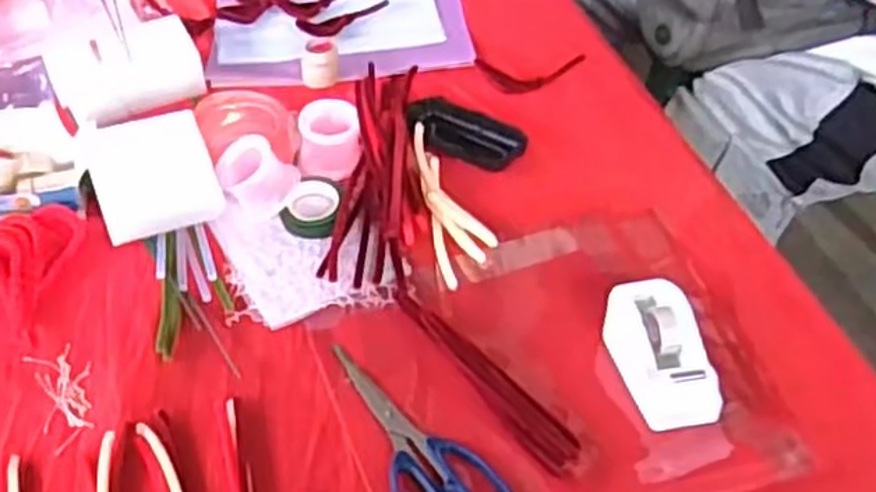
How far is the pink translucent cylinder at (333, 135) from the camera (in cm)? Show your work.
Endpoints: (329, 97), (329, 180)
True span ~ 7.4 cm
Apparent span = 180 - 97 = 83 px
Focal length ~ 930 px
Depth = focal length * true span / apparent span = 930 * 7.4 / 83 = 82.9 cm
